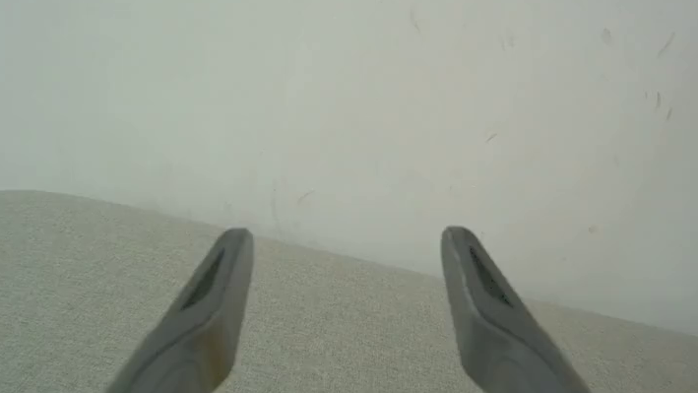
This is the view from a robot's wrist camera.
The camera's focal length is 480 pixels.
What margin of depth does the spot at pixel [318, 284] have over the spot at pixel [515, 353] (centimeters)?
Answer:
Approximately 33.9 cm.
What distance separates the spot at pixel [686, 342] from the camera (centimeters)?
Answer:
Approximately 45.5 cm.
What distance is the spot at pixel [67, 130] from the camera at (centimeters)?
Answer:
Approximately 61.5 cm.
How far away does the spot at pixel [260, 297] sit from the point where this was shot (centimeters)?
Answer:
Approximately 37.4 cm.
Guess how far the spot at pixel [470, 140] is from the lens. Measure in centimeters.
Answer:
Approximately 55.3 cm.
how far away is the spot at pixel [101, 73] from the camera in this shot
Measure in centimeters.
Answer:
Approximately 57.9 cm.
